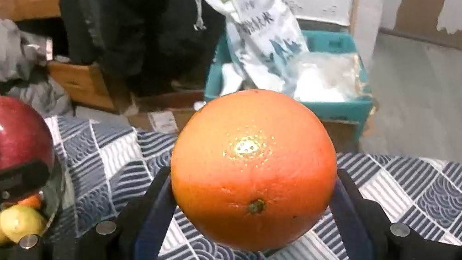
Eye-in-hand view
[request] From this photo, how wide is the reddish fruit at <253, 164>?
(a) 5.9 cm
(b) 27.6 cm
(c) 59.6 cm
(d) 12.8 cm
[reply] a
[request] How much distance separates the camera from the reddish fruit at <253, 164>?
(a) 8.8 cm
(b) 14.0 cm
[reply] a
